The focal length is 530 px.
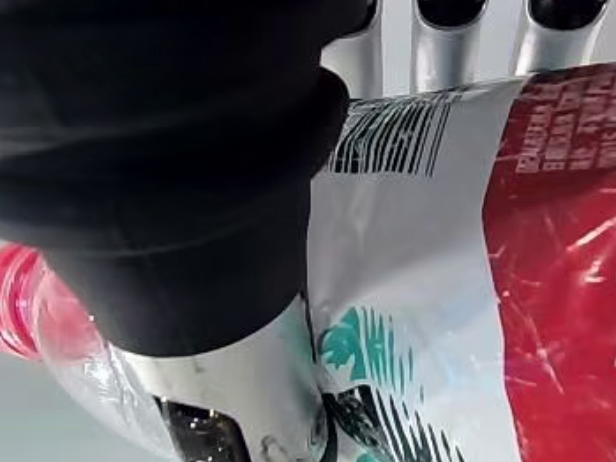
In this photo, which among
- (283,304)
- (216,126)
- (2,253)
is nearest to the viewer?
(216,126)

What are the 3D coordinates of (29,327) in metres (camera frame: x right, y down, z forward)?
(-0.074, 0.026, 0.149)

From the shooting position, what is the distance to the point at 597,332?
0.058 m

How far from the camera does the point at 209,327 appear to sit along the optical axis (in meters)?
0.068

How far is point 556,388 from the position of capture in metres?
0.061

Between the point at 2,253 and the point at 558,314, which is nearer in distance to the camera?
the point at 558,314

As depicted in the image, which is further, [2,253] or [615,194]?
[2,253]

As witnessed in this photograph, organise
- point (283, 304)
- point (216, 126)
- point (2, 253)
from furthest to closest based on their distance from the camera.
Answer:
1. point (2, 253)
2. point (283, 304)
3. point (216, 126)

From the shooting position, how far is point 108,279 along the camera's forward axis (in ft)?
0.204

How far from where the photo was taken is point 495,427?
0.221ft

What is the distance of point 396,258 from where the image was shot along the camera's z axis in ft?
0.251

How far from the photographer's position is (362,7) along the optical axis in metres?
0.059

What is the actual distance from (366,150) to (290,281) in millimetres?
27

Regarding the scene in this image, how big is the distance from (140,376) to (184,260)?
0.085 feet

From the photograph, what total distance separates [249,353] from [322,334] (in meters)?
0.014

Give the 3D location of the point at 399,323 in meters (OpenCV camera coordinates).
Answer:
(0.013, 0.013, 0.075)

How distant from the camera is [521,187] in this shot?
67mm

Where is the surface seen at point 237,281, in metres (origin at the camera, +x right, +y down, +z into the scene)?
(-0.008, 0.006, 0.065)

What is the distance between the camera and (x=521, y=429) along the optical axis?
0.065 meters

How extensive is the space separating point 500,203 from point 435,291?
0.048 feet

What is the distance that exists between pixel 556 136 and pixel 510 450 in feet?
0.137
